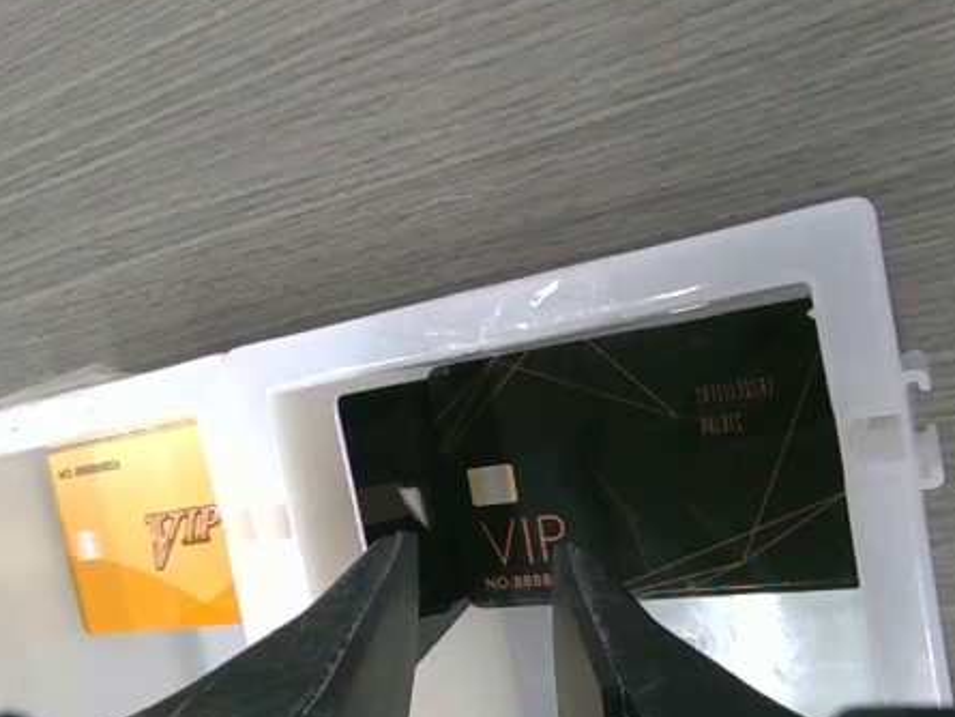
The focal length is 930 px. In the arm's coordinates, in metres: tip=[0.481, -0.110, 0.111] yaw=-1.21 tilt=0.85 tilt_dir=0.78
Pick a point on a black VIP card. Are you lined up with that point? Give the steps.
Black VIP card: at (638, 443)
Going straight down, the gripper lands at: (582, 509)
Offset right in the image ~ 0.011 m
Offset up in the image ~ 0.015 m
Image right, in the arm's axes = (cos(yaw), sin(yaw)) = (cos(-1.21), sin(-1.21)) = (0.353, -0.936)
Image up, in the arm's axes = (-sin(yaw), cos(yaw)) = (0.936, 0.353)
Move = offset right * image right + offset up * image up = 0.011 * (0.353, -0.936) + 0.015 * (0.936, 0.353) = (0.018, -0.005) m
New position = tip + move = (0.481, -0.110) + (0.018, -0.005) = (0.499, -0.115) m
Distance to move = sqrt(0.018**2 + (-0.005)**2) = 0.019 m
Lined up (within 0.02 m)? 0.019 < 0.02, so yes
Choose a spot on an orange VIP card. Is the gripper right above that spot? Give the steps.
Orange VIP card: at (131, 479)
Going straight down, the gripper lands at: (582, 509)
Offset right in the image ~ -0.132 m
Offset up in the image ~ -0.004 m
Image right, in the arm's axes = (cos(yaw), sin(yaw)) = (cos(-1.21), sin(-1.21)) = (0.353, -0.936)
Image up, in the arm's axes = (-sin(yaw), cos(yaw)) = (0.936, 0.353)
Move = offset right * image right + offset up * image up = -0.132 * (0.353, -0.936) + (-0.004) * (0.936, 0.353) = (-0.050, 0.122) m
New position = tip + move = (0.481, -0.110) + (-0.050, 0.122) = (0.431, 0.012) m
Distance to move = sqrt((-0.050)**2 + 0.122**2) = 0.132 m
Lined up (within 0.02 m)? 0.132 >= 0.02, so no
